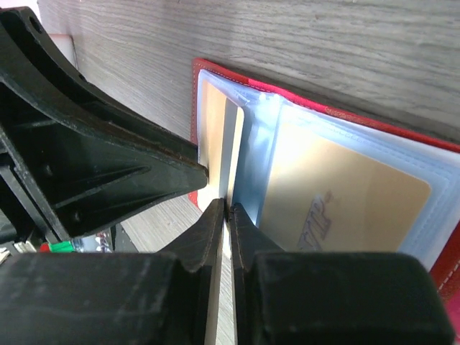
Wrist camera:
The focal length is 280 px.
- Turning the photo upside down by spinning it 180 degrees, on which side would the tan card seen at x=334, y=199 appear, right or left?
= left
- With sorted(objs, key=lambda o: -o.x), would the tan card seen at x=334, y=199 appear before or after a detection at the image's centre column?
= before
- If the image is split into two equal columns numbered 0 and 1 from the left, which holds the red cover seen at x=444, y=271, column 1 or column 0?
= column 1
